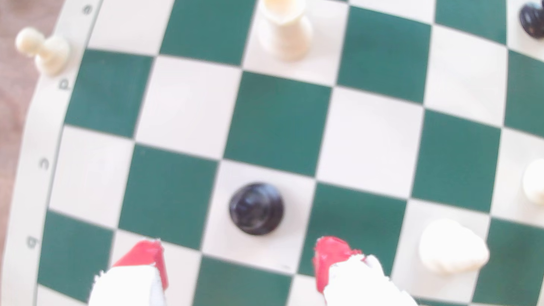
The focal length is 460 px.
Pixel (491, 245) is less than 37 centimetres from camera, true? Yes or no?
Yes.
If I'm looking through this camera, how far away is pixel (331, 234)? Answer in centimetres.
17.0 centimetres.
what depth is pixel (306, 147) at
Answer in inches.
6.9 inches.
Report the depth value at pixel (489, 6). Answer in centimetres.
17.7 centimetres.
